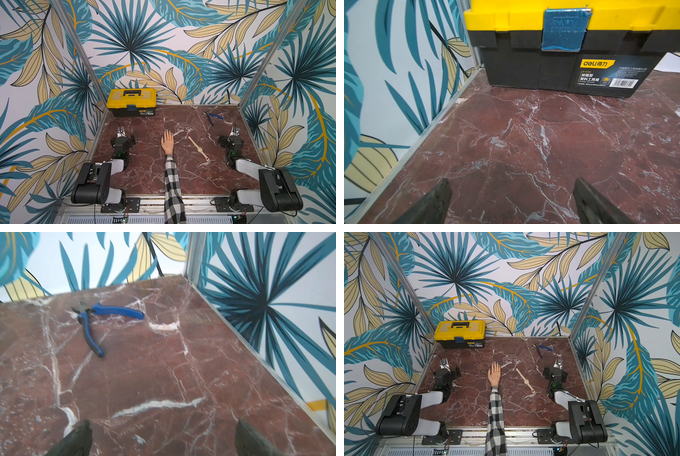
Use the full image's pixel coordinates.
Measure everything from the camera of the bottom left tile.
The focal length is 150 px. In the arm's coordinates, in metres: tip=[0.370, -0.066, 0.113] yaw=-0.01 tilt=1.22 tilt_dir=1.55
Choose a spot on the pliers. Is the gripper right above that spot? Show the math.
Pliers: at (115, 310)
Spot straight below the gripper: (160, 454)
Error right in the picture ≈ -0.100 m
Error up in the picture ≈ 0.230 m
Picture right, in the arm's axes = (cos(yaw), sin(yaw)) = (cos(-0.01), sin(-0.01)) = (1.000, -0.010)
Picture up, in the arm's axes = (-sin(yaw), cos(yaw)) = (0.010, 1.000)
Move = error right × picture right + error up × picture up = -0.100 × (1.000, -0.010) + 0.230 × (0.010, 1.000) = (-0.098, 0.231) m
New position = tip + move = (0.370, -0.066) + (-0.098, 0.231) = (0.272, 0.165) m
Length of the move = √((-0.098)² + 0.231²) = 0.251 m
Lined up (within 0.02 m)? 0.251 ≥ 0.02, so no
